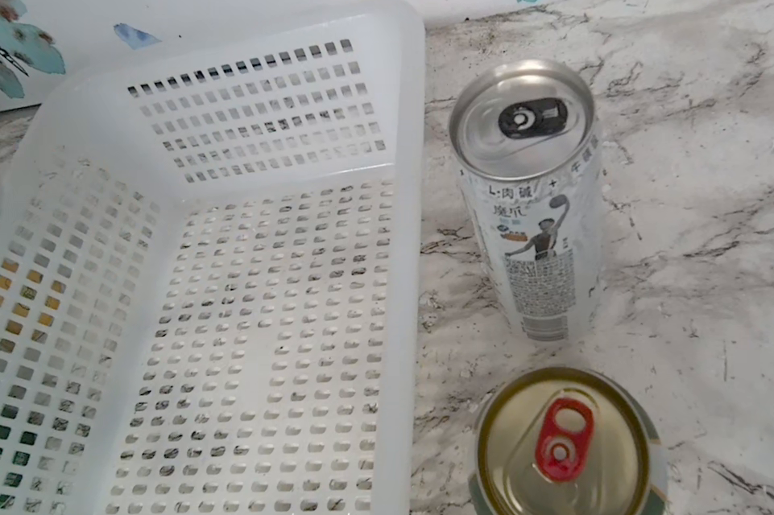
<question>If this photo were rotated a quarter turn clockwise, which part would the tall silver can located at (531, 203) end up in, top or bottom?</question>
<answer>Bottom</answer>
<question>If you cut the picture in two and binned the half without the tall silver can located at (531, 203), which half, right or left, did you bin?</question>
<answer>Left</answer>
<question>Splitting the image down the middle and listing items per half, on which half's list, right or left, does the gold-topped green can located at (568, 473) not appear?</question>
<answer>Left</answer>
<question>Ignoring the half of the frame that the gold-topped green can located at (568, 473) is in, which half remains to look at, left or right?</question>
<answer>Left</answer>
